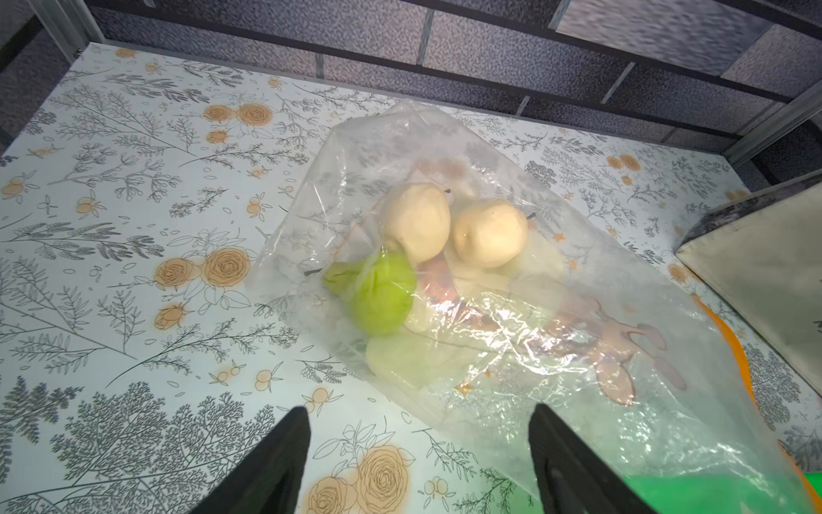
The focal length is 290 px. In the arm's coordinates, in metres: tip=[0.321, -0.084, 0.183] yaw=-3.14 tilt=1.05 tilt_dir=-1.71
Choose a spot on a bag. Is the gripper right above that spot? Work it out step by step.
Bag: pixel (395, 295)
Going straight down, the gripper lands at: (365, 438)
Offset right in the image ≈ 0.008 m
Offset up in the image ≈ 0.089 m
Image right, in the arm's axes = (cos(yaw), sin(yaw)) = (cos(-3.14), sin(-3.14)) = (-1.000, -0.002)
Image up, in the arm's axes = (-sin(yaw), cos(yaw)) = (0.002, -1.000)
Move = offset right · image right + offset up · image up = 0.008 · (-1.000, -0.002) + 0.089 · (0.002, -1.000) = (-0.008, -0.089) m
Goal = tip + move = (0.321, -0.084) + (-0.008, -0.089) = (0.313, -0.173) m
Length of the move = √((-0.008)² + (-0.089)²) = 0.089 m
Lined up (within 0.02 m)? 0.089 ≥ 0.02, so no
